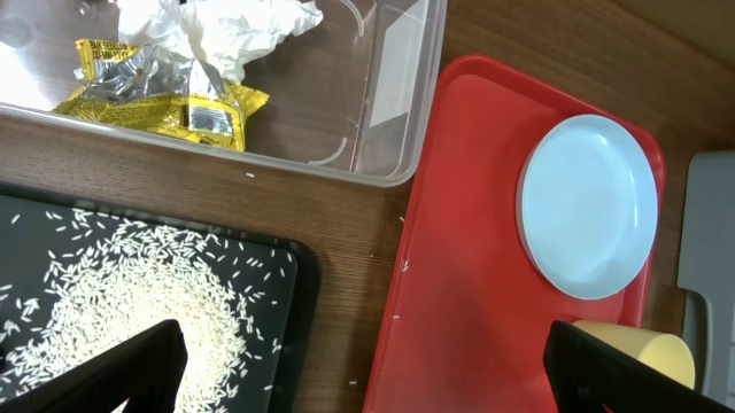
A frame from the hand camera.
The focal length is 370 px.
Q1. In gripper-forward terms, how far away is the black tray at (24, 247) from the tips, in inches?
A1. 5.0

Q2. Tell me whether the black tray sits left of the fingers.
A2. yes

